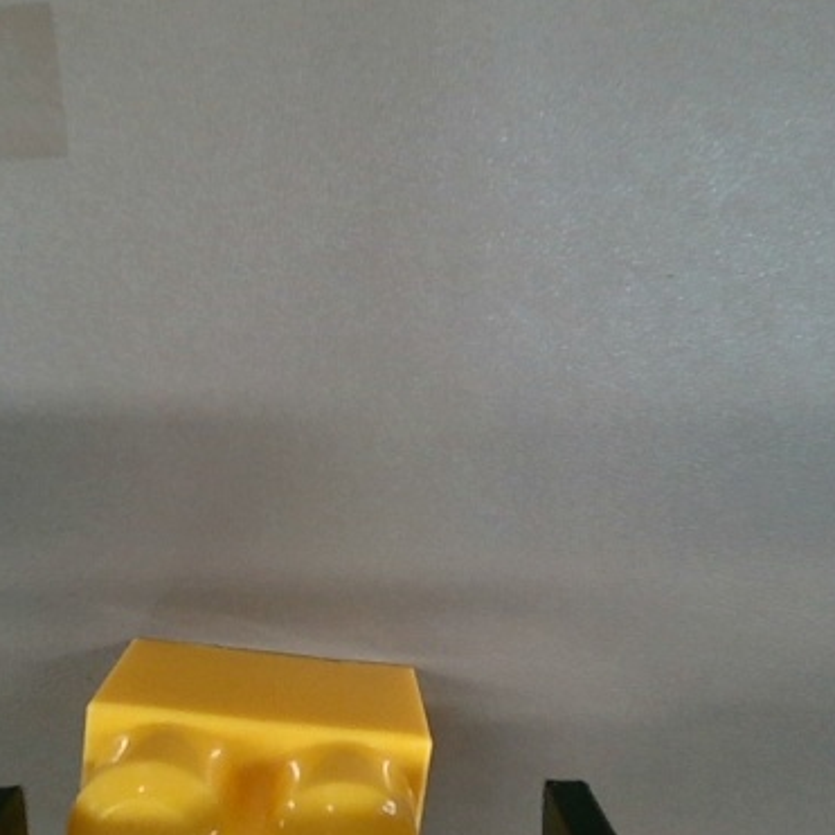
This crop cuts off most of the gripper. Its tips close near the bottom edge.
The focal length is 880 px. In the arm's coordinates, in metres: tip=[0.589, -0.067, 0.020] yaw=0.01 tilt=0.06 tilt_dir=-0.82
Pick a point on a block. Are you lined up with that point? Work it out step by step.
Block: pixel (259, 788)
Spot straight below the gripper: (289, 800)
Offset right in the image ≈ -0.005 m
Offset up in the image ≈ 0.005 m
Image right, in the arm's axes = (cos(yaw), sin(yaw)) = (cos(0.01), sin(0.01)) = (1.000, 0.010)
Image up, in the arm's axes = (-sin(yaw), cos(yaw)) = (-0.010, 1.000)
Move = offset right · image right + offset up · image up = -0.005 · (1.000, 0.010) + 0.005 · (-0.010, 1.000) = (-0.005, 0.005) m
Target = tip + move = (0.589, -0.067) + (-0.005, 0.005) = (0.584, -0.062) m
Length of the move = √((-0.005)² + 0.005²) = 0.007 m
Lined up (within 0.02 m)? 0.007 < 0.02, so yes
